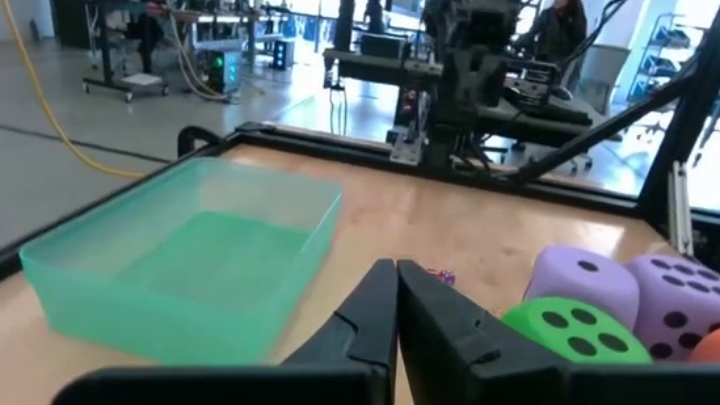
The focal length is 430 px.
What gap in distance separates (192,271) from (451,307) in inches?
14.96

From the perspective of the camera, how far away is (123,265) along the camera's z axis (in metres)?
0.398

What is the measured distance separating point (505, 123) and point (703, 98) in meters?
0.484

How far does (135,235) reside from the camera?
414 millimetres

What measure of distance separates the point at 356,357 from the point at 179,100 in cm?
436.0

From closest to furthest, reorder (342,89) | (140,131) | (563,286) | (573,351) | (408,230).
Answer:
(573,351), (563,286), (408,230), (342,89), (140,131)

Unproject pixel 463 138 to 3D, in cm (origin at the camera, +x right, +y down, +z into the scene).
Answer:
(18.1, -11.3, 74.7)

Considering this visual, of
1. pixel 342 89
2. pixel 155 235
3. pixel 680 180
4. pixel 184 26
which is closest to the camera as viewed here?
pixel 155 235

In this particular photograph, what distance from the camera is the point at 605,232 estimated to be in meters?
0.646

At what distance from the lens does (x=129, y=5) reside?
11.668ft

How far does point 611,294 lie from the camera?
0.330m

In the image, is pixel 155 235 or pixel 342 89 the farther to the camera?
pixel 342 89

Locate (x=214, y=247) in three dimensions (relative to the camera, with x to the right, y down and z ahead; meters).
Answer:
(-0.158, 0.048, 0.457)

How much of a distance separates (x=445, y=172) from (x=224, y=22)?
4290mm

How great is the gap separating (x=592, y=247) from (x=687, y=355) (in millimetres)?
253

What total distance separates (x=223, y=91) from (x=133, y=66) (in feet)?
3.258

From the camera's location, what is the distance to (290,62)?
484.2 cm

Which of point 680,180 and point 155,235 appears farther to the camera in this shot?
point 680,180

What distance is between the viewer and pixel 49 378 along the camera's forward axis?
28.0 centimetres

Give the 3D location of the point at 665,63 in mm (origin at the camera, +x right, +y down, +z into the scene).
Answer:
(2790, -1270, 3867)

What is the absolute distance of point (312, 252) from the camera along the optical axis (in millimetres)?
406

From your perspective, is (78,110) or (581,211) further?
(78,110)

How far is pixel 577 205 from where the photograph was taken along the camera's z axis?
730mm
